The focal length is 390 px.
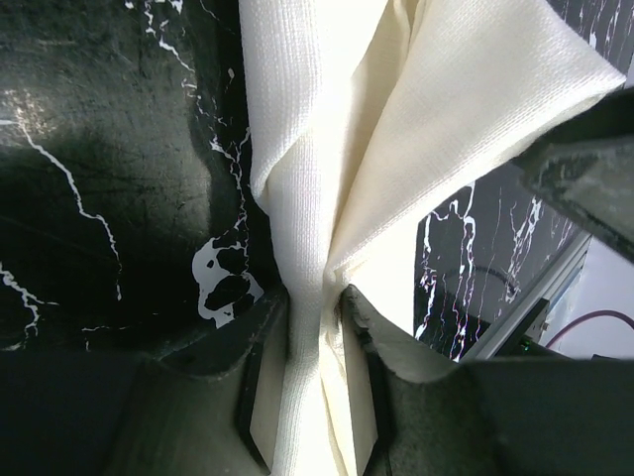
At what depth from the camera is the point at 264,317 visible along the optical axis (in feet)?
0.351

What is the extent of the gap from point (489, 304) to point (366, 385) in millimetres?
297

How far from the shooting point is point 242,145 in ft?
0.397

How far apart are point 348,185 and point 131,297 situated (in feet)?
0.257

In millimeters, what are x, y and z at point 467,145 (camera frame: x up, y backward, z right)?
(29, -117, 45)

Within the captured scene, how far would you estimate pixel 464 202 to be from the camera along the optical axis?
0.811 ft

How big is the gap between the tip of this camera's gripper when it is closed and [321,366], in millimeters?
31

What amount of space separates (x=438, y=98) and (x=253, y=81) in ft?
0.197

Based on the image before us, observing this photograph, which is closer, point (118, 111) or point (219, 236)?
point (118, 111)

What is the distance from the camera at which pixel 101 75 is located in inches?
3.51

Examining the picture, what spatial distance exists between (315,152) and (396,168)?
30 millimetres

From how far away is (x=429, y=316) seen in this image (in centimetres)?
26.0

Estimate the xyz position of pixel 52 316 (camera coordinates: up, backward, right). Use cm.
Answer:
(-1.9, -9.7, -6.7)

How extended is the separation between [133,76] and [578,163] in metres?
0.117

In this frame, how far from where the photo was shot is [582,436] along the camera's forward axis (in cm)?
3.1

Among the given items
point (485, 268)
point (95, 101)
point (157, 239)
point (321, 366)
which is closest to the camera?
point (95, 101)

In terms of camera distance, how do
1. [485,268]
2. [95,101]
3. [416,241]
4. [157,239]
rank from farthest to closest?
[485,268] → [416,241] → [157,239] → [95,101]

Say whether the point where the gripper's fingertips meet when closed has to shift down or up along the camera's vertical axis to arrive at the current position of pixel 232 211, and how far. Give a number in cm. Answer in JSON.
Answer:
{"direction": "up", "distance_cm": 2.9}

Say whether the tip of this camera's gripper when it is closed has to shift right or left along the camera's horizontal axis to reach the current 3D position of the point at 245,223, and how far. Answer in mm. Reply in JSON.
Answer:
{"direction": "left", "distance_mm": 23}

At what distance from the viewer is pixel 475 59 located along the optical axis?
121 mm

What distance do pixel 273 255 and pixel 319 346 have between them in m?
0.039

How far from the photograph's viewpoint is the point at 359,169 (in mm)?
138

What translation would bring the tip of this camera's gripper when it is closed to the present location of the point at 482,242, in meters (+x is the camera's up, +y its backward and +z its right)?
(0.019, -0.140, 0.126)

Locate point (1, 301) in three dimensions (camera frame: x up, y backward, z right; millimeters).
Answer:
(-14, -88, -73)

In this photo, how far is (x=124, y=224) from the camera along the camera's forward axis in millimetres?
103

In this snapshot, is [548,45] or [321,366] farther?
[321,366]

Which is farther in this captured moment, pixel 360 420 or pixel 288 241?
pixel 288 241
